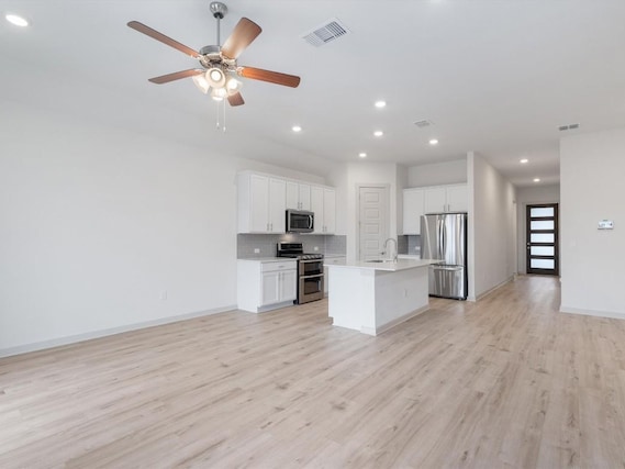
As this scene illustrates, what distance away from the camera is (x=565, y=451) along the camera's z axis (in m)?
1.94

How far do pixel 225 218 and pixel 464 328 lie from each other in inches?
162

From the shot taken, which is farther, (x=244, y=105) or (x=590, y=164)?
(x=590, y=164)

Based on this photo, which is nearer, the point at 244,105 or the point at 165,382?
the point at 165,382

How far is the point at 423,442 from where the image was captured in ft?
6.75

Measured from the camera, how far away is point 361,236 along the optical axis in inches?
295

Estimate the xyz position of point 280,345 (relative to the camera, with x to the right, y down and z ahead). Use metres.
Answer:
(-0.37, 1.30, 3.88)

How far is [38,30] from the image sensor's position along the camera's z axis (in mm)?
2675

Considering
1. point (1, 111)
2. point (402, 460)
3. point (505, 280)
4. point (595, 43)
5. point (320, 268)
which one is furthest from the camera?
point (505, 280)

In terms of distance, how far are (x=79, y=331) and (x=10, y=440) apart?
216 centimetres

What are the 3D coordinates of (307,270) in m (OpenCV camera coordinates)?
(-0.10, 0.69, 6.32)

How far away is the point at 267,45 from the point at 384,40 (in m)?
1.01

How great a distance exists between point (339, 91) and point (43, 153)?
3478 millimetres

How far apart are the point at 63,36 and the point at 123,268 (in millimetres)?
2743

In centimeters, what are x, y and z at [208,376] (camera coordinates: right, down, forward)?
(-96, 131, 306)

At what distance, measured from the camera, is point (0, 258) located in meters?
3.53

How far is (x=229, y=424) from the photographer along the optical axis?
227cm

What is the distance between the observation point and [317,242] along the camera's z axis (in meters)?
7.57

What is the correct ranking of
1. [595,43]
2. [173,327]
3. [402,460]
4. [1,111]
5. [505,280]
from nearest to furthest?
[402,460], [595,43], [1,111], [173,327], [505,280]

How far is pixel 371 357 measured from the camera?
3.47 meters

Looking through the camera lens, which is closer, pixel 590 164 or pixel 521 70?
pixel 521 70

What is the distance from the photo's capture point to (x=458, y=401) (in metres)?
2.54

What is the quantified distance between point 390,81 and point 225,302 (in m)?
4.23
